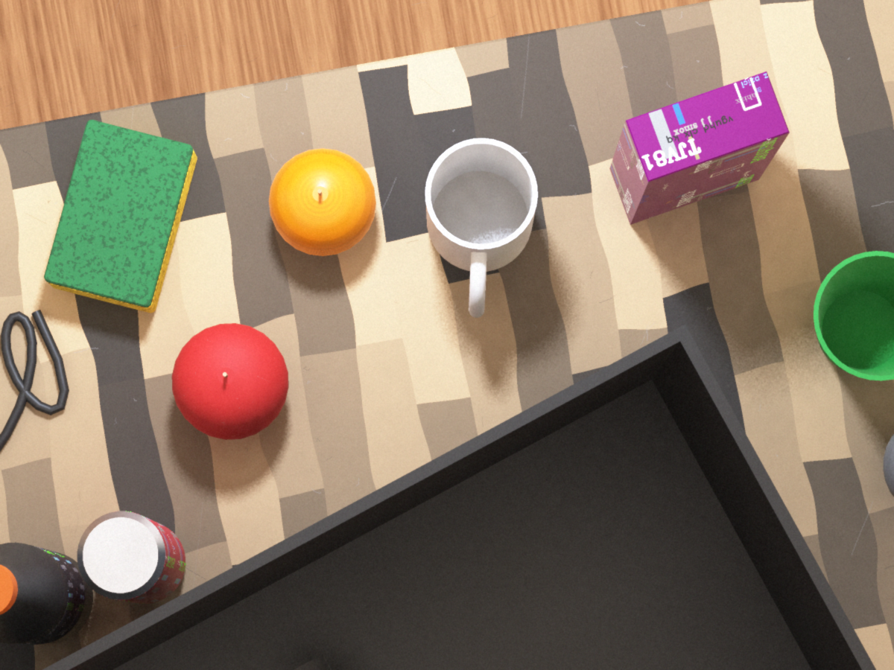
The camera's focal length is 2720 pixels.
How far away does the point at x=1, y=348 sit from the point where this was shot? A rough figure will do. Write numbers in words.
one hundred seventy-seven centimetres
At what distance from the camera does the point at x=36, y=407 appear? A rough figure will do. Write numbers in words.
one hundred seventy-six centimetres
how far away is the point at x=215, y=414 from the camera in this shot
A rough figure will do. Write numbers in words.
one hundred seventy centimetres
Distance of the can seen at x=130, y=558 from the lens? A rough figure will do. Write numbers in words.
one hundred sixty-two centimetres
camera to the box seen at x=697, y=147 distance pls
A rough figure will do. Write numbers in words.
one hundred sixty-two centimetres
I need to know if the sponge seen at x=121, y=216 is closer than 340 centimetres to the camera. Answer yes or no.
yes
